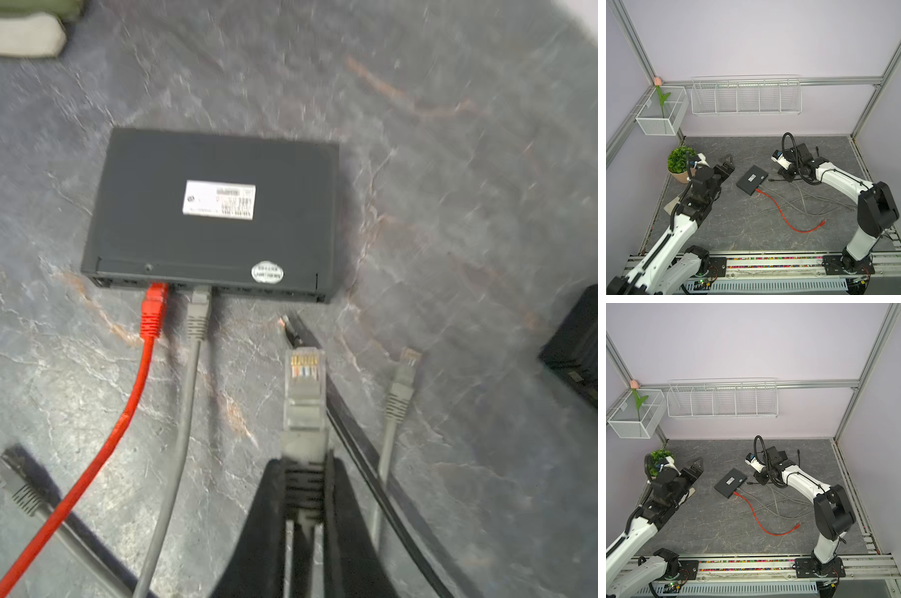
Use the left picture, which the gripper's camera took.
Looking at the black switch at (216, 212), how wide is it, in metres? No need to be exact. -> 0.10
Could you tell me how long the black switch at (216, 212) is in the real world, in metres? No need to be exact. -> 0.16
Which is nearest the camera out of the black switch at (216, 212) and the grey plug at (303, 382)? -> grey plug
